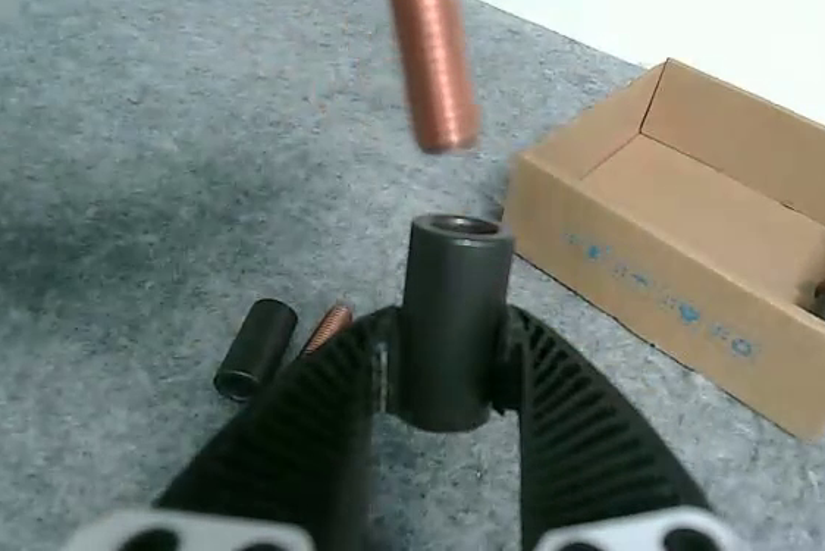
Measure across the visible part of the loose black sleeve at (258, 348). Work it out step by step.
Actual span ≈ 3.8 cm
Edge pixels: (232, 400), (283, 302)
Apparent span = √((283 − 232)² + (400 − 302)²) = 110 px
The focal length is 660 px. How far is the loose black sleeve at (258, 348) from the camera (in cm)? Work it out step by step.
Depth = focal length × actual span / apparent span = 660 × 3.8 / 110 = 22.8 cm
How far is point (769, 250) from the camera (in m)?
0.334
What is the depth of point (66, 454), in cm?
20.3
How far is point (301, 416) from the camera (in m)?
0.093
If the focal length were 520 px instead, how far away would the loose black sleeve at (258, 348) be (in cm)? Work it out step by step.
Depth = focal length × actual span / apparent span = 520 × 3.8 / 110 = 18.0 cm
